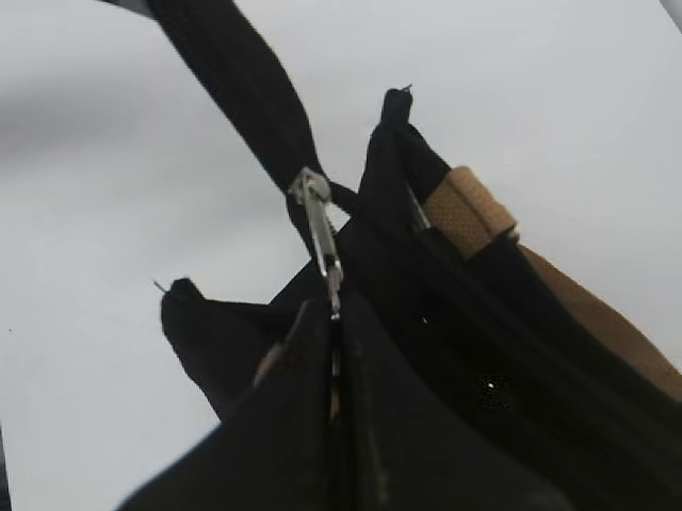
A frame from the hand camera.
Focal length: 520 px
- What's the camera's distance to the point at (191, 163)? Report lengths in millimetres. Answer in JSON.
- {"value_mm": 363}
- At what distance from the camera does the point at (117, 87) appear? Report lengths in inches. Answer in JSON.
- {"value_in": 15.1}
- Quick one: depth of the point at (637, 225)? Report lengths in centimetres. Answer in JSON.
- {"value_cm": 35.3}
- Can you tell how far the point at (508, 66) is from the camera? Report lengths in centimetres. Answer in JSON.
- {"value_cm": 39.6}
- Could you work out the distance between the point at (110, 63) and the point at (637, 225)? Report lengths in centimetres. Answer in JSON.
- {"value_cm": 39.1}
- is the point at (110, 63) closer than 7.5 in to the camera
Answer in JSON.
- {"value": false}
